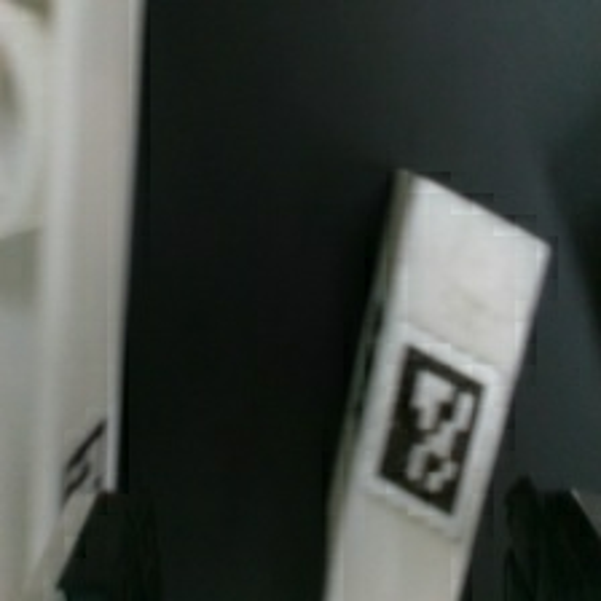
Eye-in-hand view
**Between pixel (215,511) and pixel (38,122), what's the distance, in cm?**
9.7 centimeters.

**Which is the more faraway one, pixel (38,122) or pixel (234,570)?**
Pixel (234,570).

**Tell me how far into the scene pixel (374,186) sits, measured from the camera. Use cm.**
14.5 centimeters.

**For this image, determine the depth of pixel (224,500). Use cm.**
16.0 centimeters.

**How far apart are pixel (224,500) and pixel (374,186) in real space, point to point, in cm?**
8.6 centimeters.

